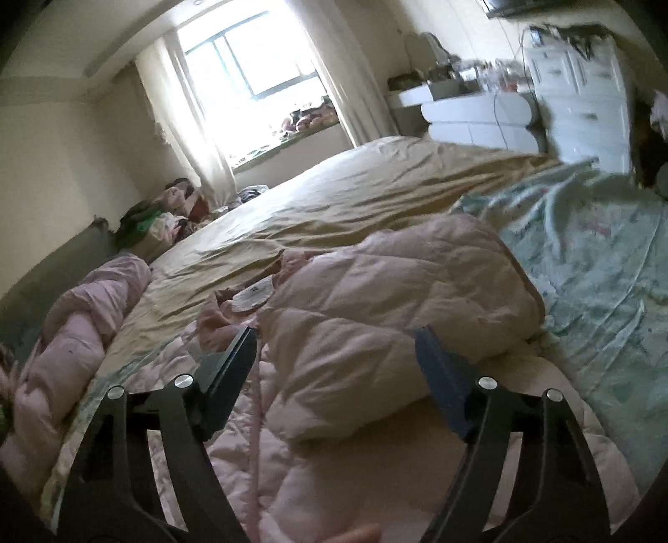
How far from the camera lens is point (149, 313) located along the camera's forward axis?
72.3 centimetres

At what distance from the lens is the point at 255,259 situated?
623 millimetres

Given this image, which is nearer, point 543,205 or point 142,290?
point 543,205

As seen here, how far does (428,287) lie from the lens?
18.9 cm

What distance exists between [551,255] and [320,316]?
0.291 m

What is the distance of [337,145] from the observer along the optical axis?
2.436m

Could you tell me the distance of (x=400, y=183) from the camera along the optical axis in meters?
0.624

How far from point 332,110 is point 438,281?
262.5 cm

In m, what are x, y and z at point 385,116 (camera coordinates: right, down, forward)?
(0.527, -1.541, 2.268)

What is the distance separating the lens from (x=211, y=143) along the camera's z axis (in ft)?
6.734

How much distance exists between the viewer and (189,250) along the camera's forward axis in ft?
3.882

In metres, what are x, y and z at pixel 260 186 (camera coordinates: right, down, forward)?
(-0.696, -0.767, 2.286)

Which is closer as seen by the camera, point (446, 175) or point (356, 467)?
point (356, 467)

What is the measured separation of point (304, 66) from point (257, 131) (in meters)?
1.068

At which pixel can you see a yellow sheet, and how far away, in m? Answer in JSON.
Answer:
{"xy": [334, 201], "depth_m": 0.734}

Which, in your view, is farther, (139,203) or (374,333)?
(139,203)

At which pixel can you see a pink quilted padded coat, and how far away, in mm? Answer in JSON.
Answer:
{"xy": [376, 292], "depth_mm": 199}

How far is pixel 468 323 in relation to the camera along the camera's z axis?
0.161 m

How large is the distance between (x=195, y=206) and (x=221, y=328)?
80.76 inches
